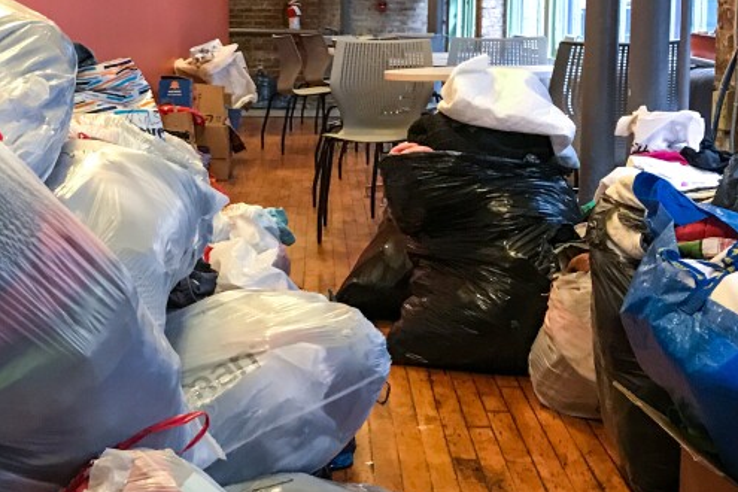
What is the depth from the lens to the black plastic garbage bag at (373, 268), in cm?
376.2
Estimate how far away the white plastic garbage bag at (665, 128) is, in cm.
295.3
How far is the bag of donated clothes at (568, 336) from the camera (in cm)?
294.1
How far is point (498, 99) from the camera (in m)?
3.344
